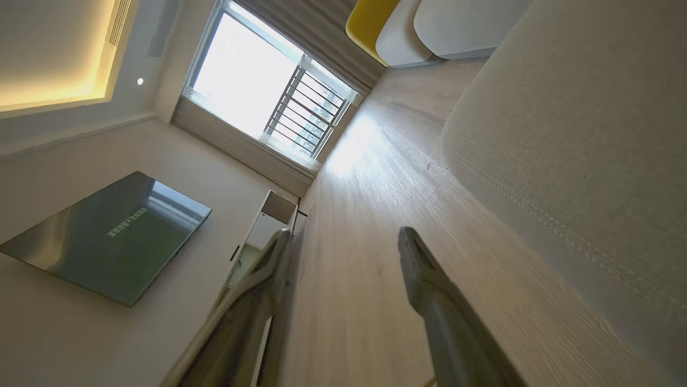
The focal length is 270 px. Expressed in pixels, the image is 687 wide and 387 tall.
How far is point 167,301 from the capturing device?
5.295ft

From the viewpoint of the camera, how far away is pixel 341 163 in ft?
8.848

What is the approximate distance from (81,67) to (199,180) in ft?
4.616

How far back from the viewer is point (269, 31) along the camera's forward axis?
10.415 ft

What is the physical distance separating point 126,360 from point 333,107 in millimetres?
3172

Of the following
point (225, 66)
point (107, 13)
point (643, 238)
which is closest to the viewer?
point (643, 238)

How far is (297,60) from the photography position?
329.5 cm

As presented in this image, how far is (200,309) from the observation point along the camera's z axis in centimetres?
169.0

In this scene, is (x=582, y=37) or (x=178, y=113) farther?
(x=178, y=113)

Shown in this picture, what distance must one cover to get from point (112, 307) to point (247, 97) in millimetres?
2793

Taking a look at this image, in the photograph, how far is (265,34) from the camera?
318.2cm

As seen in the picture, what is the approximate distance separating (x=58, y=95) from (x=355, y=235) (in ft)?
9.536

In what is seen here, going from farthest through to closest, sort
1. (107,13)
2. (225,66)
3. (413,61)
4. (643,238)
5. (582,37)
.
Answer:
1. (225,66)
2. (107,13)
3. (413,61)
4. (582,37)
5. (643,238)

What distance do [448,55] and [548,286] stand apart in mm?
1173

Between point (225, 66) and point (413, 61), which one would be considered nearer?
point (413, 61)

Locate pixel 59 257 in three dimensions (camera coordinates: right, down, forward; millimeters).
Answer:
(-1561, 351, 1405)

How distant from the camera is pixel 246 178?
3.366m

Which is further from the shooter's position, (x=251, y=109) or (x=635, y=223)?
(x=251, y=109)

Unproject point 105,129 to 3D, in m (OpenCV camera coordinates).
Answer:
(-2.379, -0.642, 2.606)

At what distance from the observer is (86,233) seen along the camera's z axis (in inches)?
62.85

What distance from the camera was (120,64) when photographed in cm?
255.3

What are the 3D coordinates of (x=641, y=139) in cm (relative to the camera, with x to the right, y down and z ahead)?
(19.9, -3.6, 16.9)

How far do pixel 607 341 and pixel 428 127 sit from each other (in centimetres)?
110.0
